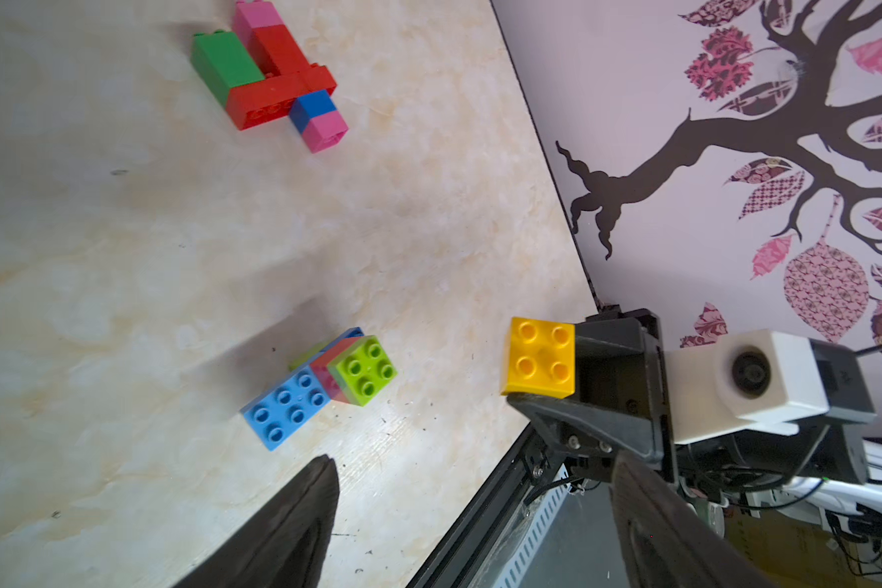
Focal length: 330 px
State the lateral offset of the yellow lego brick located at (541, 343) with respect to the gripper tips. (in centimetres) Right 3.5 cm.
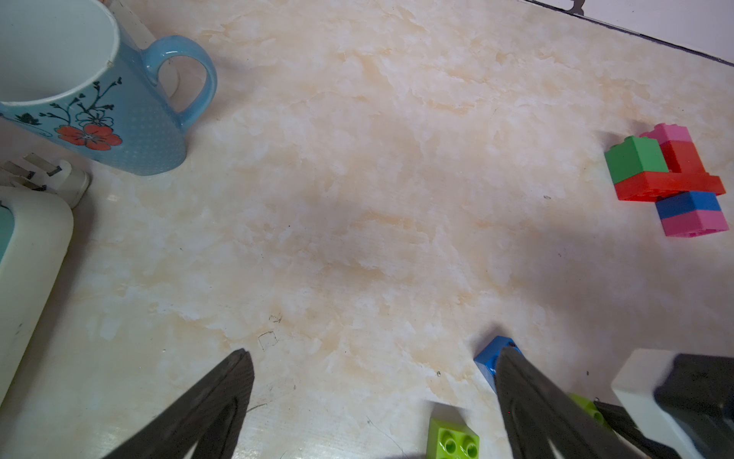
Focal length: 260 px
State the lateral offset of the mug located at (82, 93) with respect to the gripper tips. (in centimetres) Left 15.6 cm.
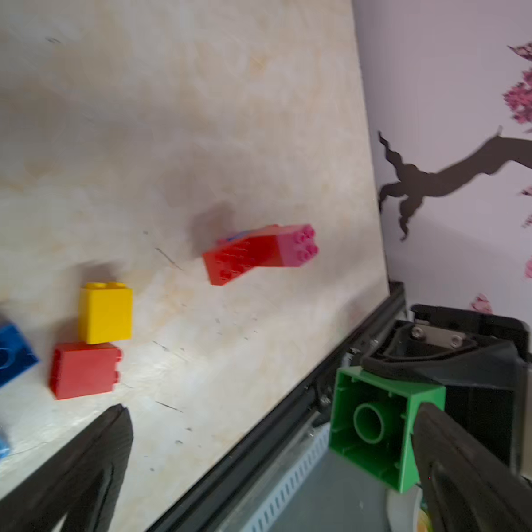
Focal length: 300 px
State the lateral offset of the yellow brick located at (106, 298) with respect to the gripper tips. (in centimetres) Left 12.6 cm.
